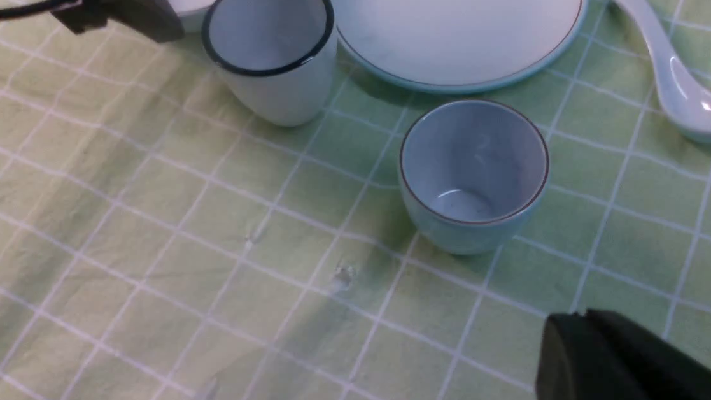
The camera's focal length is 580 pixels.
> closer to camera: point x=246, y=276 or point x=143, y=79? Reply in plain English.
Should be point x=246, y=276.
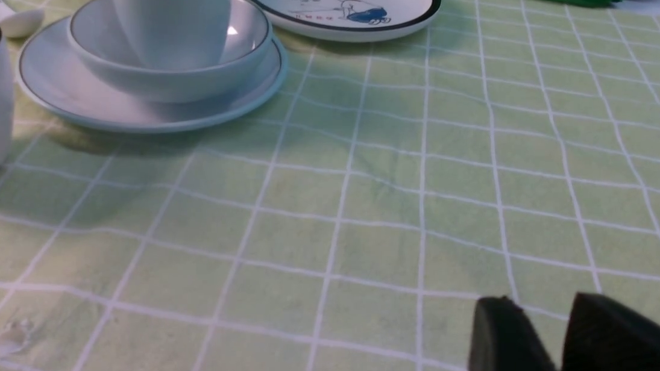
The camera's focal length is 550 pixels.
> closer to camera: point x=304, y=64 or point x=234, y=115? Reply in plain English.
Should be point x=234, y=115.
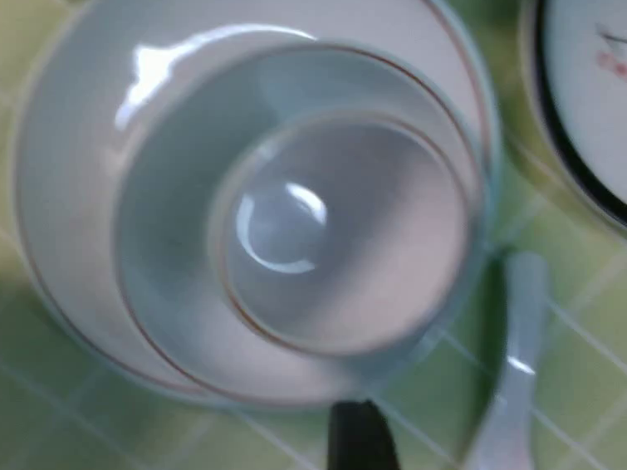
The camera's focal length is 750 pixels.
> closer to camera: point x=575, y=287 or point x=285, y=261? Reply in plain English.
Should be point x=285, y=261.
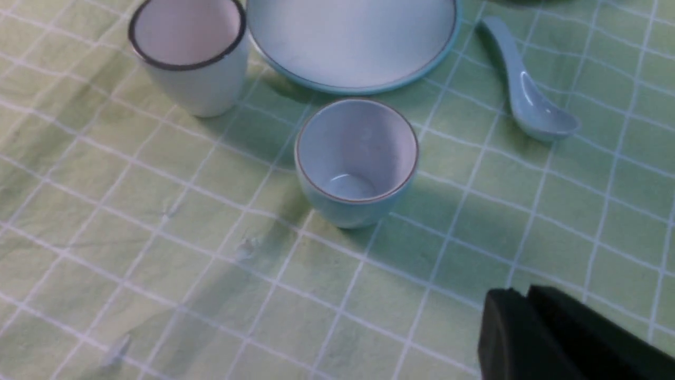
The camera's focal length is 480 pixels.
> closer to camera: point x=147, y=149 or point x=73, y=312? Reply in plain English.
Should be point x=73, y=312.
